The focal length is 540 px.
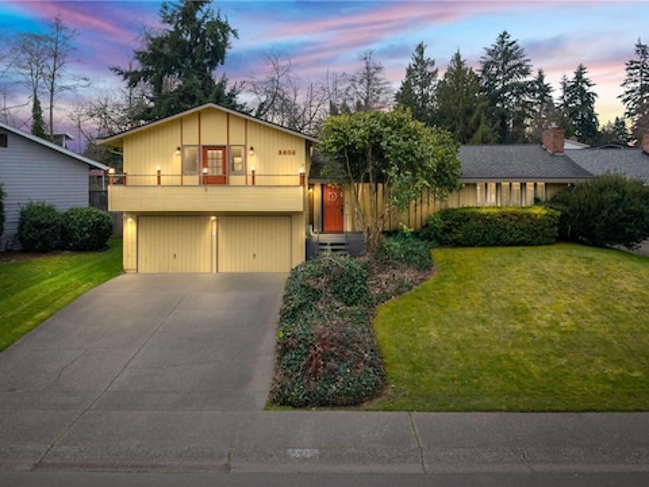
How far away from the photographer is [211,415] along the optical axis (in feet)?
27.3

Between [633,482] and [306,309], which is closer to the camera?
[633,482]

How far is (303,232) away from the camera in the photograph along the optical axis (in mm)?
18745

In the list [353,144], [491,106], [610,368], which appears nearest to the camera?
[610,368]

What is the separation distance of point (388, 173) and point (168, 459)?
11536 millimetres

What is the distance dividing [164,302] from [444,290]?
7482mm

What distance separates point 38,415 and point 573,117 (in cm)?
6003

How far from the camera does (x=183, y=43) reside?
33490 mm

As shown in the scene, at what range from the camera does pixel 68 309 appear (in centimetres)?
1415

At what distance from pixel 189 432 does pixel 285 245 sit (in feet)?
37.3

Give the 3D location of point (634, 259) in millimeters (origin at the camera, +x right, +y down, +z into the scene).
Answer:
(10026, 503, 16948)

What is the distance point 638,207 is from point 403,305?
1002cm

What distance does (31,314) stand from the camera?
13566 mm

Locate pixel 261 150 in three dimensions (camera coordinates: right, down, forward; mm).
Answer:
(-2142, -3176, 18718)

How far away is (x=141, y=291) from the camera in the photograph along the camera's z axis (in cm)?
1595

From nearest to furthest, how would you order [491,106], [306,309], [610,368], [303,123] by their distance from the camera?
1. [610,368]
2. [306,309]
3. [303,123]
4. [491,106]

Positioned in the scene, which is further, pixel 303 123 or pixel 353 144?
pixel 303 123

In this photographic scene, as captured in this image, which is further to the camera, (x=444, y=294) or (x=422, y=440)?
(x=444, y=294)

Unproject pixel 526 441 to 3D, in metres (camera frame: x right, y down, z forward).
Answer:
(2.72, 2.66, 7.13)

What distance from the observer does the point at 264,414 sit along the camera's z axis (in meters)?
8.36

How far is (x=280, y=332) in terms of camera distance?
1155cm

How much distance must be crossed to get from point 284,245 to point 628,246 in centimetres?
1196

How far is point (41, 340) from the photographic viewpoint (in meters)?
12.0
